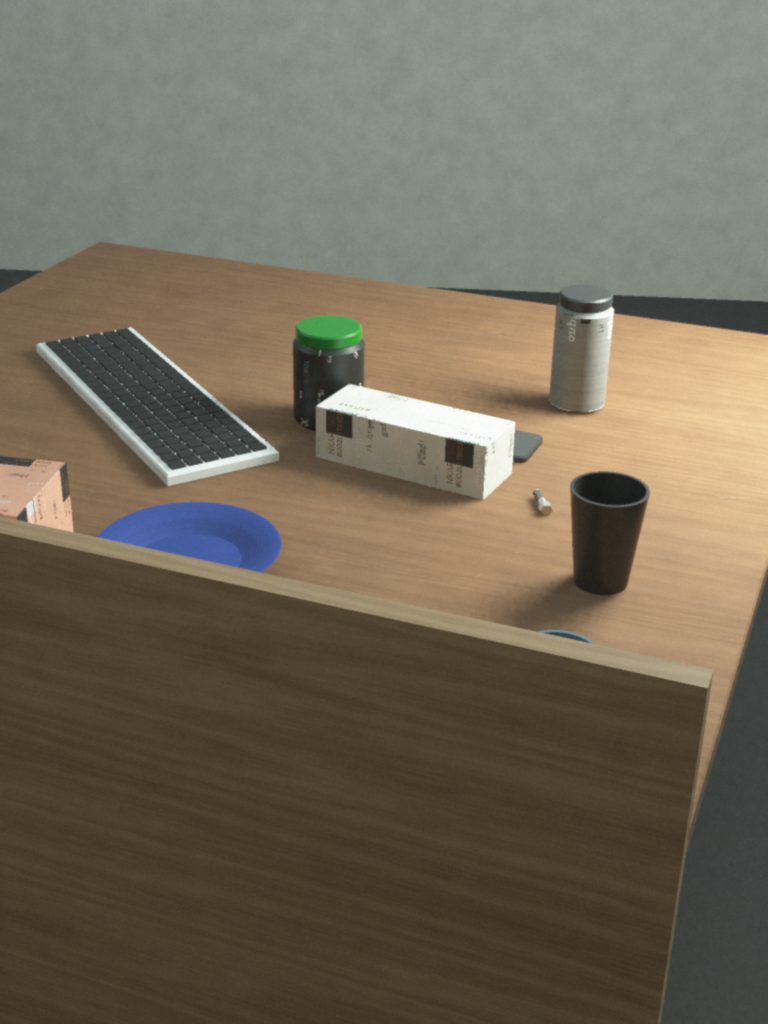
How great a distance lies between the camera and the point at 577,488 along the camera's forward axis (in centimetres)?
130.6

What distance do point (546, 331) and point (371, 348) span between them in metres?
0.25

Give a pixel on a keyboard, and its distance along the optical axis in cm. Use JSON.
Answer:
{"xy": [156, 407], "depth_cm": 163.1}

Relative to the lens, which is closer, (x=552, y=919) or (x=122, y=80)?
(x=552, y=919)

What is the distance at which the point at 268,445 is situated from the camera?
1553mm

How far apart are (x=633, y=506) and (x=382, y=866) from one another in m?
0.45

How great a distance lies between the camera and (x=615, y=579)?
130.1cm

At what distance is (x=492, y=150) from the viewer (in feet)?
14.84

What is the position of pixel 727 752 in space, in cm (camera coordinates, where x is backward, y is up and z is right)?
(-252.5, -42.9, 61.2)

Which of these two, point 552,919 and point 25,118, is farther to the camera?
point 25,118

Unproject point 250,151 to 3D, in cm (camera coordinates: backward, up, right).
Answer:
(-458.9, 116.8, -43.3)

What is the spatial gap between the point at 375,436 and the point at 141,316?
1.892ft

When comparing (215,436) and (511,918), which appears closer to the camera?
(511,918)

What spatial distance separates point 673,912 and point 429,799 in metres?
0.17

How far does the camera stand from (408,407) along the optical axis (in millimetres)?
1532

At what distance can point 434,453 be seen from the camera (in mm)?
1481

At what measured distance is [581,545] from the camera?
4.240ft

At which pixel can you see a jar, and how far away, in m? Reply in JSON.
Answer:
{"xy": [581, 349], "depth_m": 1.631}

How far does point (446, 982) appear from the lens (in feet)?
3.24
